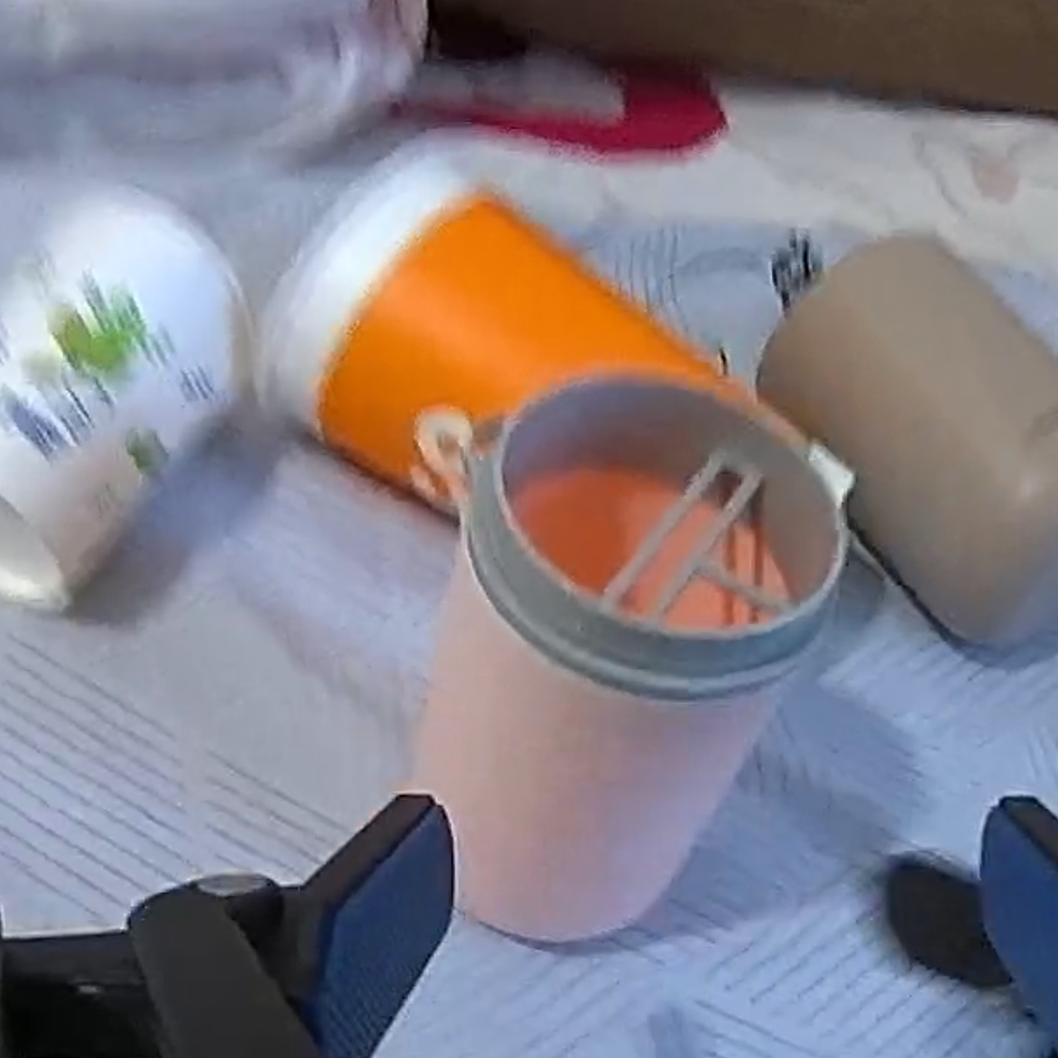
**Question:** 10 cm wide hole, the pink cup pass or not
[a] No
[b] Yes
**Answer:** b

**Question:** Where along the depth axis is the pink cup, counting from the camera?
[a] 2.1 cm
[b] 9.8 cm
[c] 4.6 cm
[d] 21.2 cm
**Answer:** d

